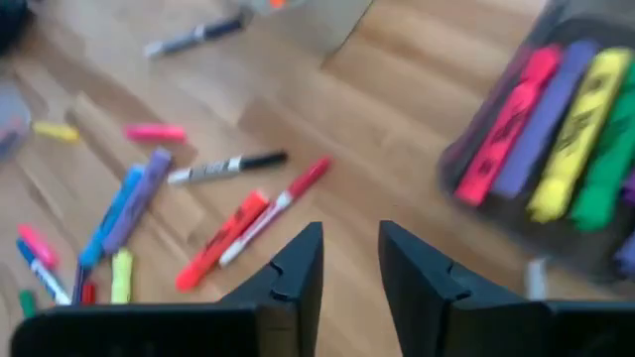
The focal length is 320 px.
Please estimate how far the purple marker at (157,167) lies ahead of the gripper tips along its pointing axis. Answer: 22.2 centimeters
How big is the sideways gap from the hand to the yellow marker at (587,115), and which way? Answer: Right: 16.1 centimeters
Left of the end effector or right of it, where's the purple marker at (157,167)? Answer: Left
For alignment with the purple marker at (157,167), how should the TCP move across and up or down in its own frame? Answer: Left: 18.6 centimeters; down: 5.0 centimeters
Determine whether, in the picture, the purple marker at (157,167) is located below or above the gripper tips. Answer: Above
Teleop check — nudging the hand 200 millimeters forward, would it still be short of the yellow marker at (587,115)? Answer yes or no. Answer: No
